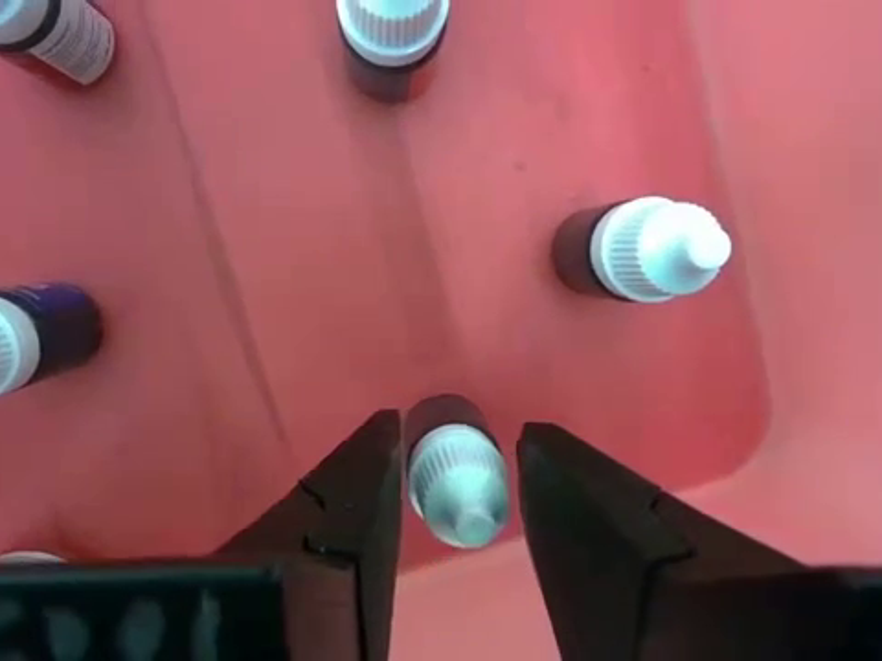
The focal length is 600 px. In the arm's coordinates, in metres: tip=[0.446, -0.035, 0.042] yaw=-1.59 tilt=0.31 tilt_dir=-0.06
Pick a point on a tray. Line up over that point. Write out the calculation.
Tray: at (849, 221)
Where the gripper would land: (467, 439)
Offset right in the image ≈ 0.090 m
Offset up in the image ≈ 0.044 m
Image right, in the arm's axes = (cos(yaw), sin(yaw)) = (cos(-1.59), sin(-1.59)) = (-0.019, -1.000)
Image up, in the arm's axes = (-sin(yaw), cos(yaw)) = (1.000, -0.019)
Move = offset right * image right + offset up * image up = 0.090 * (-0.019, -1.000) + 0.044 * (1.000, -0.019) = (0.042, -0.091) m
New position = tip + move = (0.446, -0.035) + (0.042, -0.091) = (0.488, -0.126) m
Distance to move = sqrt(0.042^2 + (-0.091)^2) = 0.100 m
Already lined up (within 0.02 m)? 0.100 >= 0.02, so no
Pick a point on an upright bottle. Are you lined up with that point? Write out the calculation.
Upright bottle: at (458, 481)
Where the gripper would land: (467, 439)
Offset right in the image ≈ -0.003 m
Offset up in the image ≈ -0.001 m
Image right, in the arm's axes = (cos(yaw), sin(yaw)) = (cos(-1.59), sin(-1.59)) = (-0.019, -1.000)
Image up, in the arm's axes = (-sin(yaw), cos(yaw)) = (1.000, -0.019)
Move = offset right * image right + offset up * image up = -0.003 * (-0.019, -1.000) + (-0.001) * (1.000, -0.019) = (-0.001, 0.003) m
New position = tip + move = (0.446, -0.035) + (-0.001, 0.003) = (0.445, -0.032) m
Distance to move = sqrt((-0.001)^2 + 0.003^2) = 0.003 m
Lined up (within 0.02 m)? 0.003 < 0.02, so yes
